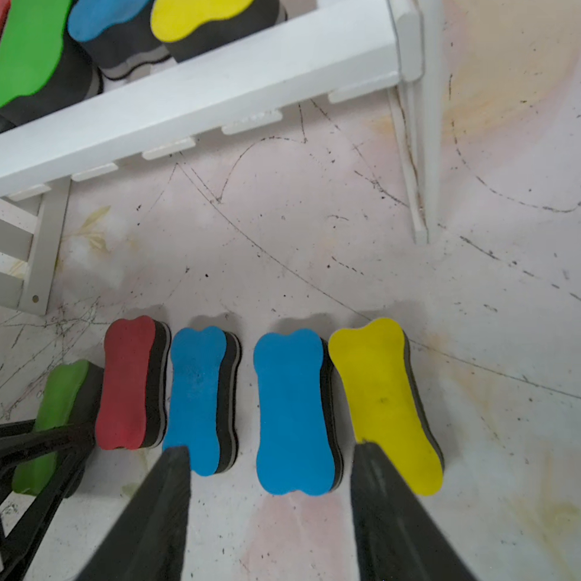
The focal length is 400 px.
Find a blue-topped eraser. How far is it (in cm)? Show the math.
Location: (206, 351)
Opposite edges: (170, 400), (234, 402)
Size in the image = √((234 − 170)² + (402 − 400)²) = 64 px
True size ≈ 3.6 cm
Distance = focal length × true size / size in the image = 400 × 3.6 / 64 = 22.5 cm
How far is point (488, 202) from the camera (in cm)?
21.5
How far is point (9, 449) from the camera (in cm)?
18.2
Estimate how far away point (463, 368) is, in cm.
19.2
